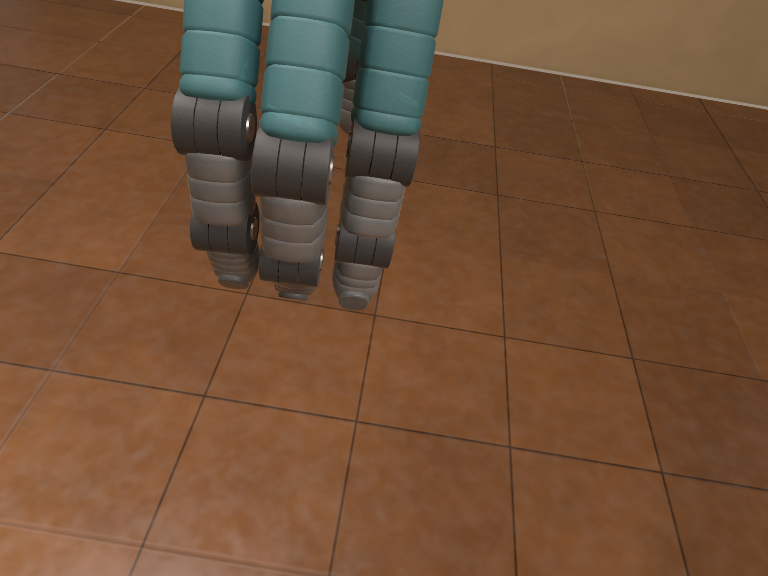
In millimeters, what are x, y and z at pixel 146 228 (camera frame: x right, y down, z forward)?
(-715, -179, 1868)

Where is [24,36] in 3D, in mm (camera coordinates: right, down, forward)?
(-1585, -1109, 2737)

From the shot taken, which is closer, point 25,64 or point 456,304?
point 456,304

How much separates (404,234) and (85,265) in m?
0.944

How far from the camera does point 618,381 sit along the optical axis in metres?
1.642

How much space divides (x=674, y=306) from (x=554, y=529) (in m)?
0.919

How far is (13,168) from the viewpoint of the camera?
2008 millimetres

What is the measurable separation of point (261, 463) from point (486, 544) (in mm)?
499

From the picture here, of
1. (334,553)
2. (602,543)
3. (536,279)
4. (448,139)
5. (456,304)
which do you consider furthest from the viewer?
(448,139)

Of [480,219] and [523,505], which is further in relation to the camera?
[480,219]

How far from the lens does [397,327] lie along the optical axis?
1.689m

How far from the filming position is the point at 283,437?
1.389 meters

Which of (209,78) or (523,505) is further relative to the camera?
(523,505)

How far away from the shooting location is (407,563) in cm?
121.3

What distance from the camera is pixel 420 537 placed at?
1.256 meters

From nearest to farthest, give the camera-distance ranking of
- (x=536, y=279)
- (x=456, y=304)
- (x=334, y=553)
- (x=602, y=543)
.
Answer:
1. (x=334, y=553)
2. (x=602, y=543)
3. (x=456, y=304)
4. (x=536, y=279)

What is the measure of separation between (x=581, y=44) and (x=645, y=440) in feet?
7.482

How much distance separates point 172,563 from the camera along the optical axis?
1.159 metres

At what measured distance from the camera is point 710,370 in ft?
5.630

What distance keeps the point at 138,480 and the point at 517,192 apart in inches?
63.03

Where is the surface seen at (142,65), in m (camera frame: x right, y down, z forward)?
(-1.039, -0.957, 2.670)

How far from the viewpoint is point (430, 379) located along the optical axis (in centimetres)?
156.7

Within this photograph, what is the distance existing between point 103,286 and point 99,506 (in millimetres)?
651
